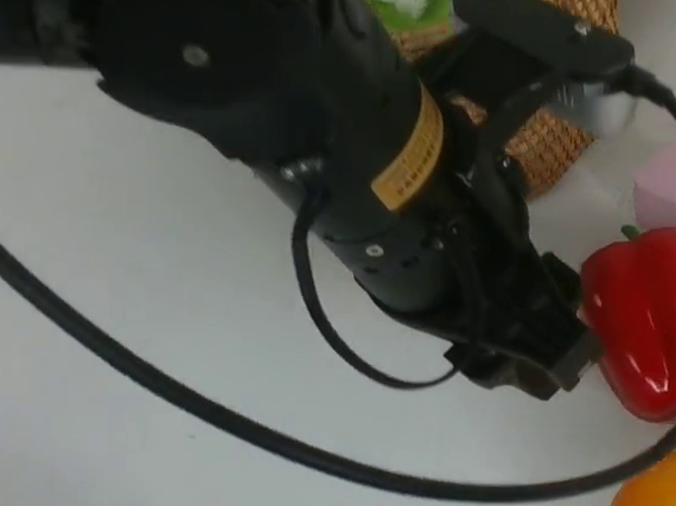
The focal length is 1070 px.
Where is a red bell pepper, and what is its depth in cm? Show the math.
Location: (644, 276)
Edge pixels: (643, 418), (648, 231)
Apparent size = sqrt((648 - 643)^2 + (418 - 231)^2) = 187 px
Real size ≈ 8.9 cm
Depth = focal length * real size / apparent size = 1070 * 8.9 / 187 = 50.9 cm
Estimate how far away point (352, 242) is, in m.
0.339
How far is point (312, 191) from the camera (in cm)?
31.3
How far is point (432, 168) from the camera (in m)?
0.320
